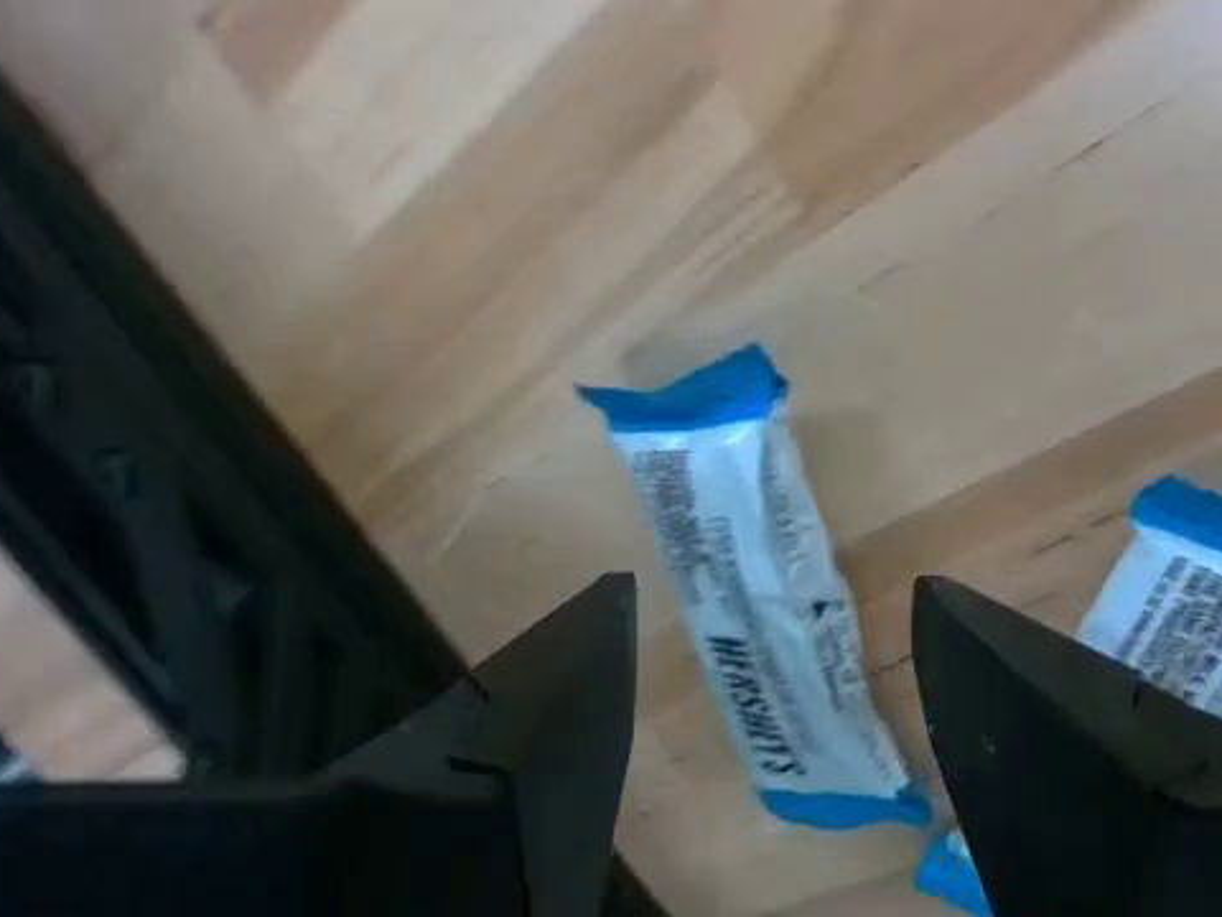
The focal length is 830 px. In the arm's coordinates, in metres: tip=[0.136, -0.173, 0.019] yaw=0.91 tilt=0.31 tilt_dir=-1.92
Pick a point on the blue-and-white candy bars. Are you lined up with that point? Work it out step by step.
Blue-and-white candy bars: at (757, 627)
Where the gripper would land: (806, 537)
Offset right in the picture ≈ -0.007 m
Offset up in the picture ≈ -0.017 m
Picture right, in the arm's axes = (cos(yaw), sin(yaw)) = (cos(0.91), sin(0.91)) = (0.614, 0.790)
Picture up, in the arm's axes = (-sin(yaw), cos(yaw)) = (-0.790, 0.614)
Move = offset right × picture right + offset up × picture up = -0.007 × (0.614, 0.790) + (-0.017) × (-0.790, 0.614) = (0.009, -0.016) m
Target = tip + move = (0.136, -0.173) + (0.009, -0.016) = (0.145, -0.189) m
Length of the move = √(0.009² + (-0.016)²) = 0.018 m
Lined up (within 0.02 m)? 0.018 < 0.02, so yes
